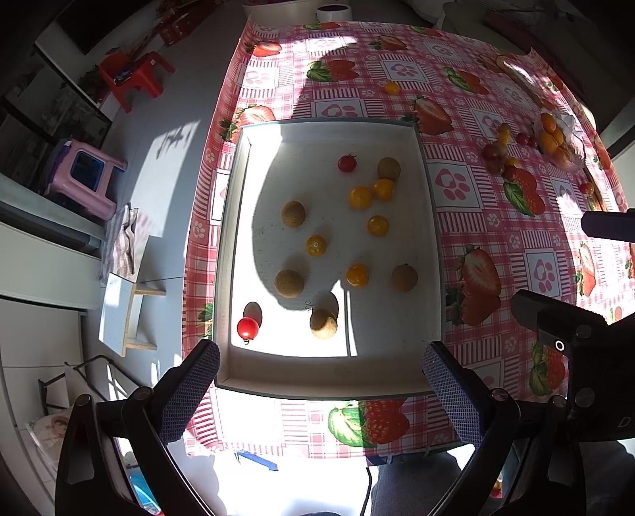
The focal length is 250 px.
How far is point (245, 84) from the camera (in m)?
0.296
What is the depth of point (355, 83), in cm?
29.6
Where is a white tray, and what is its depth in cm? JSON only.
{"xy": [283, 162], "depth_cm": 26.8}
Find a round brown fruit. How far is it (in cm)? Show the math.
Pixel: (289, 283)
Edges: (274, 283), (303, 283)
Size in the image = 303 - 274 = 29 px
Real size: about 2.7 cm
Depth = focal length * real size / size in the image = 250 * 2.7 / 29 = 23.3 cm
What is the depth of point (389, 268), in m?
0.236
